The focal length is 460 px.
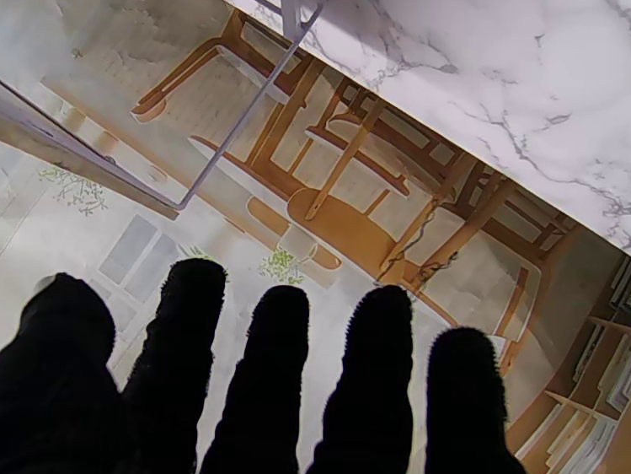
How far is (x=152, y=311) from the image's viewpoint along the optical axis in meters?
0.593

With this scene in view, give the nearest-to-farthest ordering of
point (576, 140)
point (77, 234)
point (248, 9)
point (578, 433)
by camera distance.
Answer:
point (576, 140)
point (248, 9)
point (77, 234)
point (578, 433)

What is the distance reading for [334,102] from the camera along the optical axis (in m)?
0.632

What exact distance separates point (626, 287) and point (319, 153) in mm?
433

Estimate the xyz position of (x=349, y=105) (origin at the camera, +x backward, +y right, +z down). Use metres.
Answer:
(-0.632, 0.039, -0.170)

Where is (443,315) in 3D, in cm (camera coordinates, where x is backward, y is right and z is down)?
(-63.1, 15.9, 10.3)

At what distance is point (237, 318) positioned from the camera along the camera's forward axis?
1.996 feet

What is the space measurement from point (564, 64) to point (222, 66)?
0.466 metres

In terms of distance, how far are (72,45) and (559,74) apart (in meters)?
0.610

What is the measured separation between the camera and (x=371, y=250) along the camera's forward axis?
624mm

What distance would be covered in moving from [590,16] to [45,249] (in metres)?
0.602

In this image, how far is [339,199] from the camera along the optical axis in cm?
62.6

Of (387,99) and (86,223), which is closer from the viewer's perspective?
(387,99)

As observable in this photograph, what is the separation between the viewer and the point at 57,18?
0.621 metres

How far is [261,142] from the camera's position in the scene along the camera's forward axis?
62.1 centimetres

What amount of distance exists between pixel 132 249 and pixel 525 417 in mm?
546

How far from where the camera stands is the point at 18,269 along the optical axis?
1.846 feet

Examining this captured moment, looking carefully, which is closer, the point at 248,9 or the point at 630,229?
the point at 630,229

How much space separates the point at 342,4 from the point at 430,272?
388 millimetres

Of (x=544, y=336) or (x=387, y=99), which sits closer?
(x=387, y=99)

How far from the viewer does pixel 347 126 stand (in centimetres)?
63.2

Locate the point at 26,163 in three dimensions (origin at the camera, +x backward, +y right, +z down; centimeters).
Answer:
(-58.0, -39.8, -10.4)

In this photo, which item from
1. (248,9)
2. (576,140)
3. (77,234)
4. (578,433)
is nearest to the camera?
(576,140)
